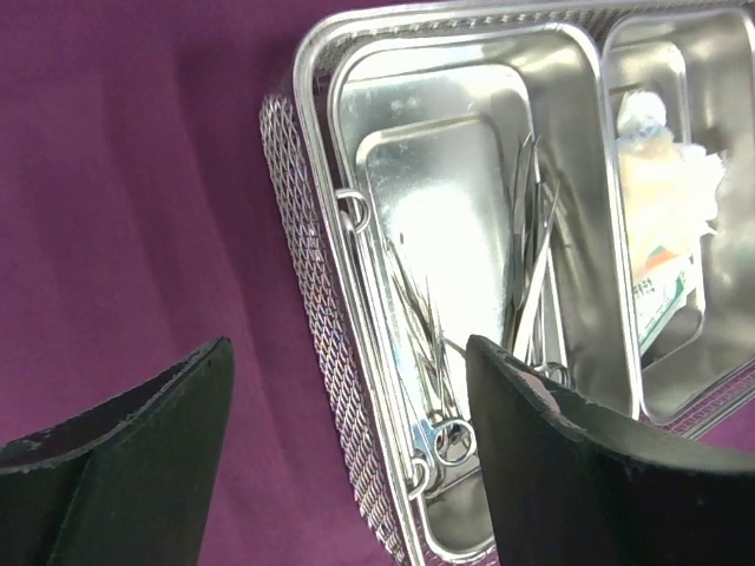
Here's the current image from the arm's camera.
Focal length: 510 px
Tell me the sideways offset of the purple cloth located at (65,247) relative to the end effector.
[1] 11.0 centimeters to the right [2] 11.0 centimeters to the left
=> 2
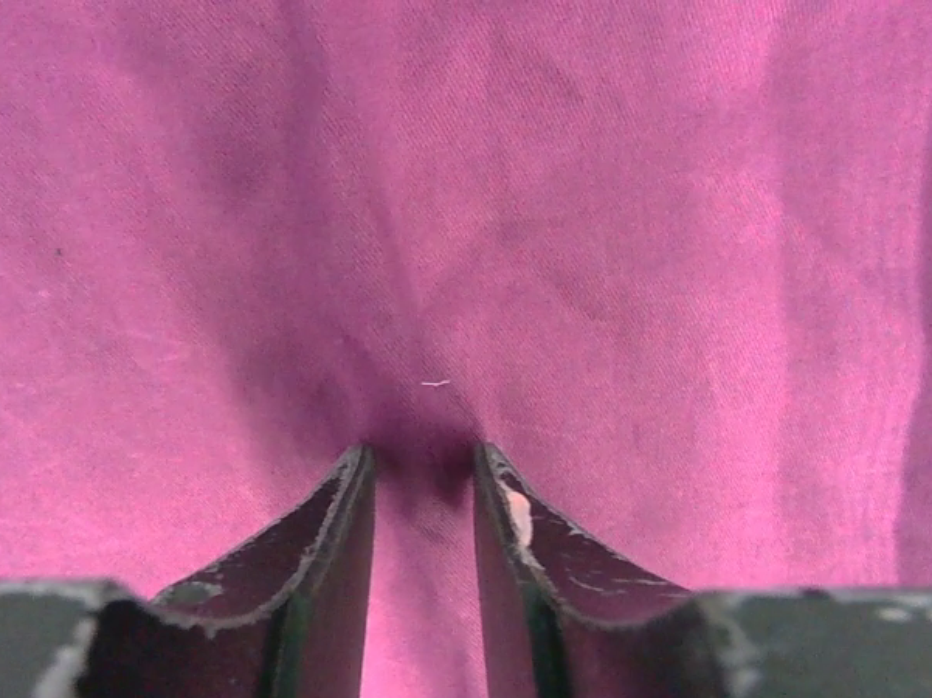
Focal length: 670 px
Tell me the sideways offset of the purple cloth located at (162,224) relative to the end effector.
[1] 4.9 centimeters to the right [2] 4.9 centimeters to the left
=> 2
